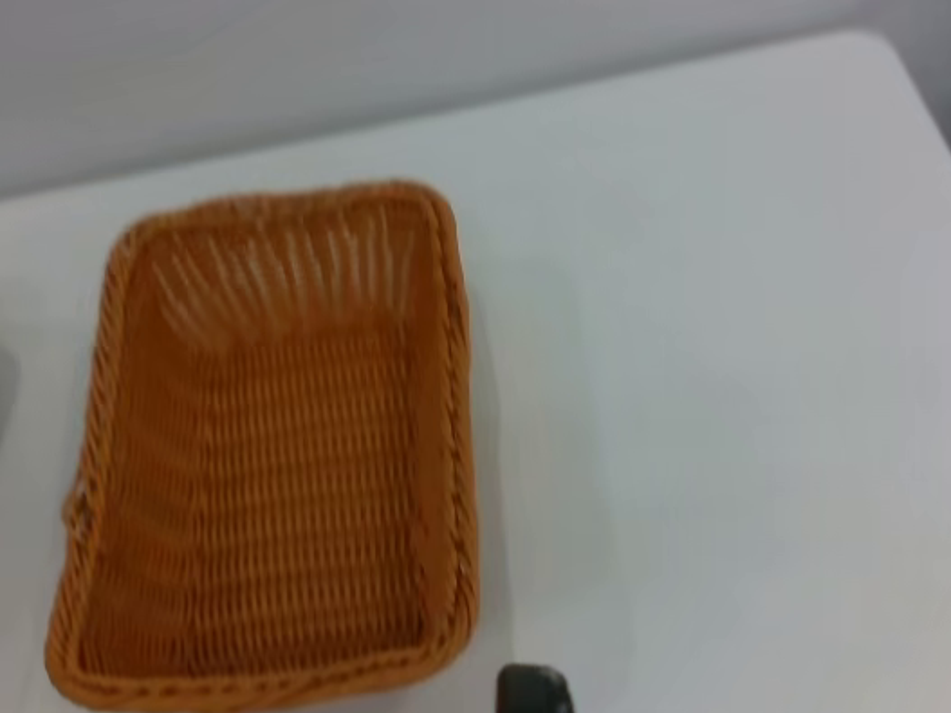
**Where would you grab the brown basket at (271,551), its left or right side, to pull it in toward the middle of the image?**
right

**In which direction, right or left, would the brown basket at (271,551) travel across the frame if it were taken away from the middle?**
left

